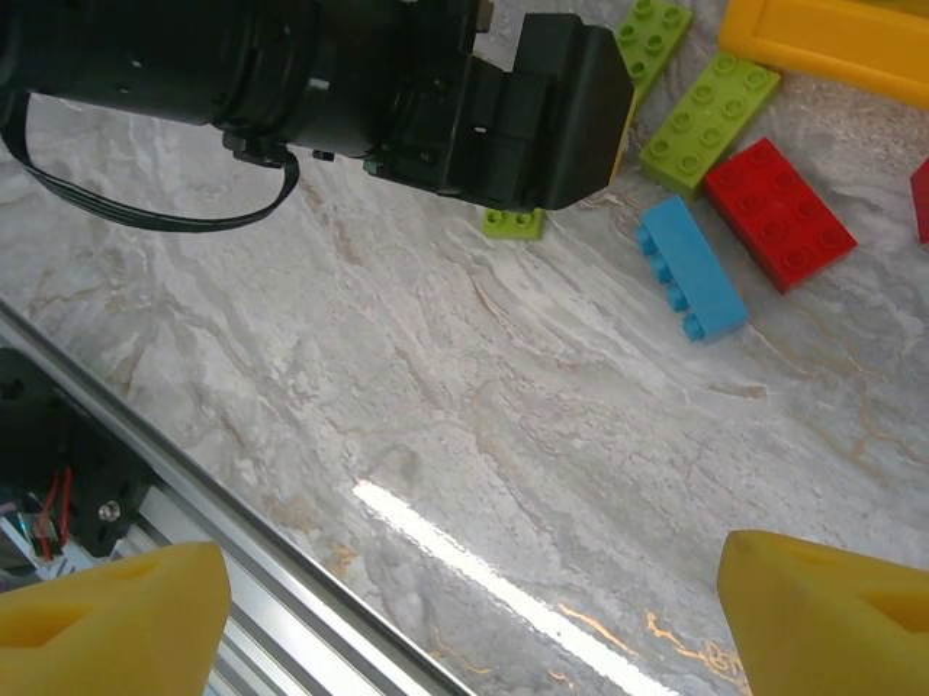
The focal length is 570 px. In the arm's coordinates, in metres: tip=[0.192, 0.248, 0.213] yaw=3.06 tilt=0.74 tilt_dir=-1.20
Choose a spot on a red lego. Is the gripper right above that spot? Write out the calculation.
Red lego: pixel (759, 195)
Where the gripper would land: (623, 499)
Gap right in the picture ≈ 0.071 m
Gap up in the picture ≈ 0.133 m
Picture right, in the arm's axes = (cos(yaw), sin(yaw)) = (cos(3.06), sin(3.06)) = (-0.997, 0.082)
Picture up, in the arm's axes = (-sin(yaw), cos(yaw)) = (-0.082, -0.997)
Move = gap right · picture right + gap up · picture up = 0.071 · (-0.997, 0.082) + 0.133 · (-0.082, -0.997) = (-0.082, -0.127) m
New position = tip + move = (0.192, 0.248) + (-0.082, -0.127) = (0.110, 0.121) m
Length of the move = √((-0.082)² + (-0.127)²) = 0.151 m
Lined up (within 0.02 m)? 0.151 ≥ 0.02, so no
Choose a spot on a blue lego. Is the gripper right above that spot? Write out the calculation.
Blue lego: pixel (685, 264)
Where the gripper would land: (623, 499)
Gap right in the picture ≈ 0.038 m
Gap up in the picture ≈ 0.102 m
Picture right, in the arm's axes = (cos(yaw), sin(yaw)) = (cos(3.06), sin(3.06)) = (-0.997, 0.082)
Picture up, in the arm's axes = (-sin(yaw), cos(yaw)) = (-0.082, -0.997)
Move = gap right · picture right + gap up · picture up = 0.038 · (-0.997, 0.082) + 0.102 · (-0.082, -0.997) = (-0.046, -0.099) m
New position = tip + move = (0.192, 0.248) + (-0.046, -0.099) = (0.146, 0.149) m
Length of the move = √((-0.046)² + (-0.099)²) = 0.109 m
Lined up (within 0.02 m)? 0.109 ≥ 0.02, so no
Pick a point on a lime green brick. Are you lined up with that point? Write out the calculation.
Lime green brick: pixel (733, 87)
Where the gripper would land: (623, 499)
Gap right in the picture ≈ 0.067 m
Gap up in the picture ≈ 0.188 m
Picture right, in the arm's axes = (cos(yaw), sin(yaw)) = (cos(3.06), sin(3.06)) = (-0.997, 0.082)
Picture up, in the arm's axes = (-sin(yaw), cos(yaw)) = (-0.082, -0.997)
Move = gap right · picture right + gap up · picture up = 0.067 · (-0.997, 0.082) + 0.188 · (-0.082, -0.997) = (-0.082, -0.182) m
New position = tip + move = (0.192, 0.248) + (-0.082, -0.182) = (0.110, 0.066) m
Length of the move = √((-0.082)² + (-0.182)²) = 0.200 m
Lined up (within 0.02 m)? 0.200 ≥ 0.02, so no
